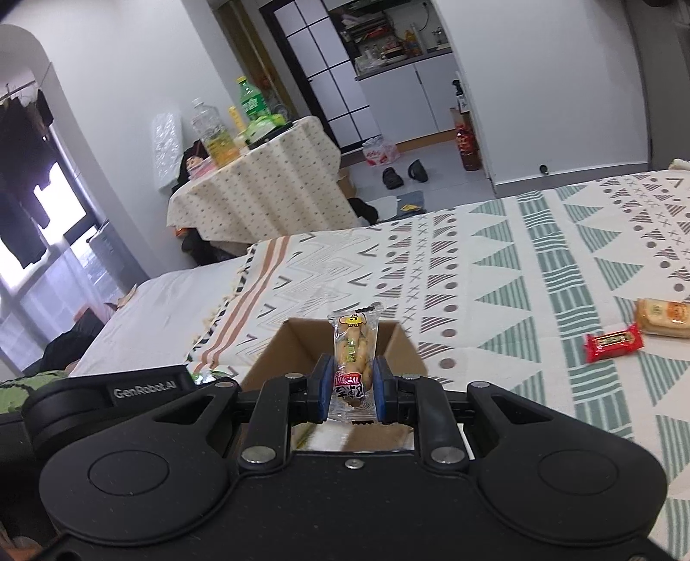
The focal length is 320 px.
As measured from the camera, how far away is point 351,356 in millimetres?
131

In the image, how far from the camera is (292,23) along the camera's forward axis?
238.9cm

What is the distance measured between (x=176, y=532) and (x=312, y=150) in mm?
978

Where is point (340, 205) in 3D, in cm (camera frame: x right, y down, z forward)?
(-4.2, -24.5, 99.2)

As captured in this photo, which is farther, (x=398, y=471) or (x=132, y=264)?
(x=132, y=264)

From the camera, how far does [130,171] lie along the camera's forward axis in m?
1.32

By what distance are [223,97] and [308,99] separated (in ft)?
5.77

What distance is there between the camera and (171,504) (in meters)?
0.04

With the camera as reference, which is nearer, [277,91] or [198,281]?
[198,281]

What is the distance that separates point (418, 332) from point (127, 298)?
4.047 feet

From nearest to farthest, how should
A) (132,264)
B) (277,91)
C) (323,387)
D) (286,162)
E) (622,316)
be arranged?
1. (323,387)
2. (622,316)
3. (286,162)
4. (132,264)
5. (277,91)

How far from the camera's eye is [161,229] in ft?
4.91

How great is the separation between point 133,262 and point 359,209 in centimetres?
148.1

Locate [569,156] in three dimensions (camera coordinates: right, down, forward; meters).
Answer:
(1.046, -0.622, 1.223)

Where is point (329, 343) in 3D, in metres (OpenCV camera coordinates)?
(-0.029, 0.068, 0.361)

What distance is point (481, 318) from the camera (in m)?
0.38

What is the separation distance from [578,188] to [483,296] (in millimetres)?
335

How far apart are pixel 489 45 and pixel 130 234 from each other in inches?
78.20

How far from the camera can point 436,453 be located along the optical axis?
0.06 meters

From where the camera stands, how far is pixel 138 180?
1.36 m

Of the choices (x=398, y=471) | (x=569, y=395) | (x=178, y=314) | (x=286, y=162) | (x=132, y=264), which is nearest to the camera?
(x=398, y=471)

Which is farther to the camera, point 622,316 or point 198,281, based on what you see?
point 198,281

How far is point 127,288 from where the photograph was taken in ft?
6.38
